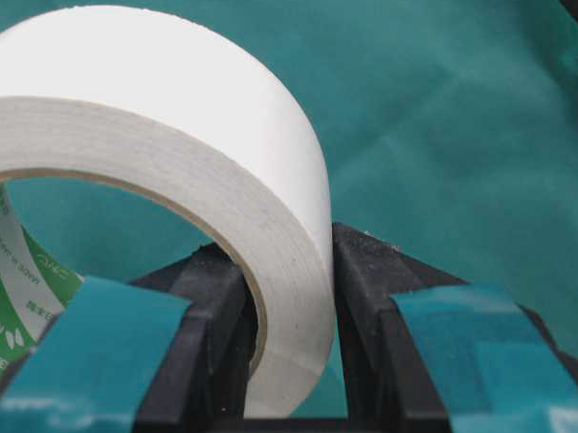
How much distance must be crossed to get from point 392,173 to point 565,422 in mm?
320

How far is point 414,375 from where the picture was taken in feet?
0.235

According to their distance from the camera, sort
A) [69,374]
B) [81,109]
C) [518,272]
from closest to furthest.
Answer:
[69,374] → [81,109] → [518,272]

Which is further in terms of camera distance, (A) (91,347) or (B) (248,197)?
(B) (248,197)

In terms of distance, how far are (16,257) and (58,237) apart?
0.276 m

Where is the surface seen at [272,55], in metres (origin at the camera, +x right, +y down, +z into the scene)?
(-0.011, -0.105, 0.395)

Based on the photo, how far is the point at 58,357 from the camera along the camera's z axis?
7.3 cm

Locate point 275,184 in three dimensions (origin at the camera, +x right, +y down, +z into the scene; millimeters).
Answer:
(-2, -5, 105)

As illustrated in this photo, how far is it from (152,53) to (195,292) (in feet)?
0.146

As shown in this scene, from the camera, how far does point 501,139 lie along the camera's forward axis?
364 mm

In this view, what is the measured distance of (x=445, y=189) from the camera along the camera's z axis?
0.371m

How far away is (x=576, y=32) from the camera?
335 mm

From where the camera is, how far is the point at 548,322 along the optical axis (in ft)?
1.170

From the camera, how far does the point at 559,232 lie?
1.170ft

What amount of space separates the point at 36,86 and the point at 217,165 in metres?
0.031

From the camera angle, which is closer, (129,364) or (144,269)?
(129,364)

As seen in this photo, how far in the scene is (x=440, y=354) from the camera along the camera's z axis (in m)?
0.075

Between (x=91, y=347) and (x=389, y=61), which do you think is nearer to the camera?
(x=91, y=347)

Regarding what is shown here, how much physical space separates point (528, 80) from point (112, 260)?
0.957 feet

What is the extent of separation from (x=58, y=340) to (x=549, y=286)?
1.100ft

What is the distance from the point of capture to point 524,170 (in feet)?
1.186

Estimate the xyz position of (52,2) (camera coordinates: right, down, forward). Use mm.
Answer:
(-168, -152, 427)

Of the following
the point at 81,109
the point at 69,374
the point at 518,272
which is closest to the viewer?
the point at 69,374
